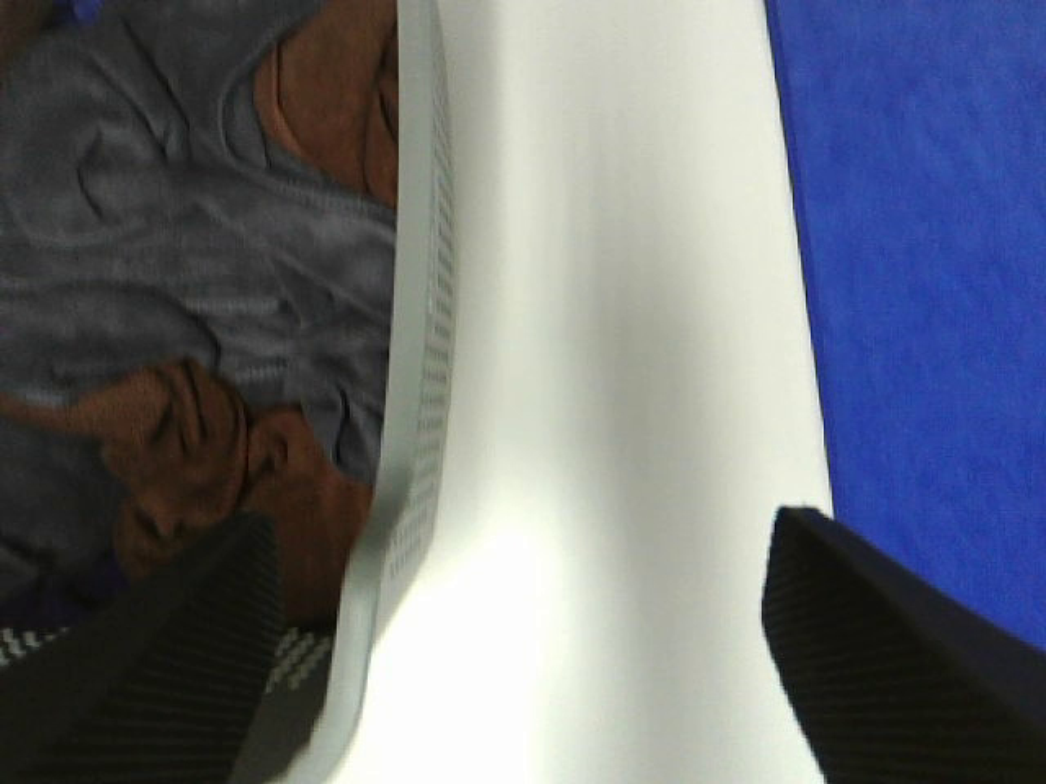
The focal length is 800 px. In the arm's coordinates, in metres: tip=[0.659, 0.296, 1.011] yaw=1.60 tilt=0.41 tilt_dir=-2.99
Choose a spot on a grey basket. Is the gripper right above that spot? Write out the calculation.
Grey basket: at (411, 327)
Spot straight below the gripper: (535, 444)
Gap right in the picture ≈ -0.038 m
Gap up in the picture ≈ 0.046 m
Picture right, in the arm's axes = (cos(yaw), sin(yaw)) = (cos(1.60), sin(1.60)) = (-0.029, 1.000)
Picture up, in the arm's axes = (-sin(yaw), cos(yaw)) = (-1.000, -0.029)
Move = gap right × picture right + gap up × picture up = -0.038 × (-0.029, 1.000) + 0.046 × (-1.000, -0.029) = (-0.045, -0.039) m
Goal = tip + move = (0.659, 0.296) + (-0.045, -0.039) = (0.614, 0.257) m
Length of the move = √((-0.045)² + (-0.039)²) = 0.060 m
Lined up (within 0.02 m)? 0.060 ≥ 0.02, so no
